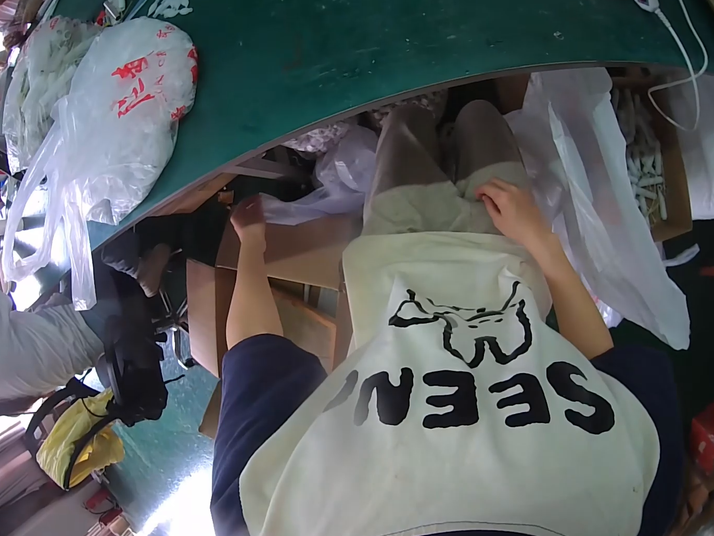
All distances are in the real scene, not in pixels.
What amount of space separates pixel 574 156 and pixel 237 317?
53.1 cm

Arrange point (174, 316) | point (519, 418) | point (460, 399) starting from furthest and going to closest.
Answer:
point (174, 316) → point (460, 399) → point (519, 418)

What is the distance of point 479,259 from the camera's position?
18.19 inches

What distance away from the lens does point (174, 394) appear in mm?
1508

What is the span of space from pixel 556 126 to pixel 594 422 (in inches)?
12.93

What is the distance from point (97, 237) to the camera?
1.239 ft

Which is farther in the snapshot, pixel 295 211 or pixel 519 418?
pixel 295 211

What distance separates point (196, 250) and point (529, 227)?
142.2cm

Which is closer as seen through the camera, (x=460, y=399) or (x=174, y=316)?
(x=460, y=399)

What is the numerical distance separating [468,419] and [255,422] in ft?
0.525

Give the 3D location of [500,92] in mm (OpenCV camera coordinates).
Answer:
(479, -586, 876)

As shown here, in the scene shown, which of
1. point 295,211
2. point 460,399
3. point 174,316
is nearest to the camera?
point 460,399

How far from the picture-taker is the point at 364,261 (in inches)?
19.75

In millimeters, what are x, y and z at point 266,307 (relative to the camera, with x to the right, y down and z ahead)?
(-119, 51, 408)

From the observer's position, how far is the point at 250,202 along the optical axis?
23.52 inches

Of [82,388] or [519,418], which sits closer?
[519,418]

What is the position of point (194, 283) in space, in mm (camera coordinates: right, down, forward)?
(-544, 48, 976)

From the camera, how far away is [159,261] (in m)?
1.210

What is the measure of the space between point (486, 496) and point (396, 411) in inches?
3.23

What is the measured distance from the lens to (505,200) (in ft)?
1.298

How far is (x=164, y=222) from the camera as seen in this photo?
127.6cm

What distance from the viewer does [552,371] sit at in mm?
185

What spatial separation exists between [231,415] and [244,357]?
8.3 cm
